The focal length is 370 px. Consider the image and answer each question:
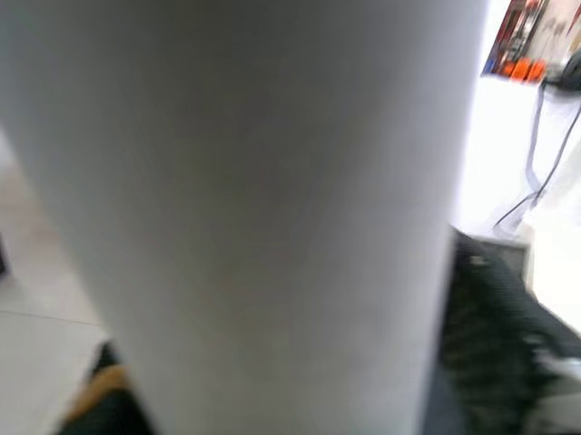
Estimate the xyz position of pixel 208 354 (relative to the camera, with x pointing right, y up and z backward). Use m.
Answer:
(-0.014, -0.025, -0.065)

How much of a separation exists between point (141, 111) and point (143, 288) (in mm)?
30

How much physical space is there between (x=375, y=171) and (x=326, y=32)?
0.019m

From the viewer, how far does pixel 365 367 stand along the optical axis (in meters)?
0.062

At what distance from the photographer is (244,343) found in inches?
2.46

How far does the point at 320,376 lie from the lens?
2.47 inches

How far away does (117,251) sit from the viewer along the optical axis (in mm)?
61

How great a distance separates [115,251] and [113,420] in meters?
0.029

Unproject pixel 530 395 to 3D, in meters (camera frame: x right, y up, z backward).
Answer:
(0.037, -0.028, -0.056)

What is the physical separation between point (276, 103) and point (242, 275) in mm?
27

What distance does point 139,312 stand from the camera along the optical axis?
0.212 feet

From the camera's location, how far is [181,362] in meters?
0.067

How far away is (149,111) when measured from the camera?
0.050 meters

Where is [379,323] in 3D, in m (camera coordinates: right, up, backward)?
(0.015, -0.018, -0.061)

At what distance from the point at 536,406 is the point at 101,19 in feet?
0.267

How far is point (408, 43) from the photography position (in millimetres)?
43

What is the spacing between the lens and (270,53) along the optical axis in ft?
0.155
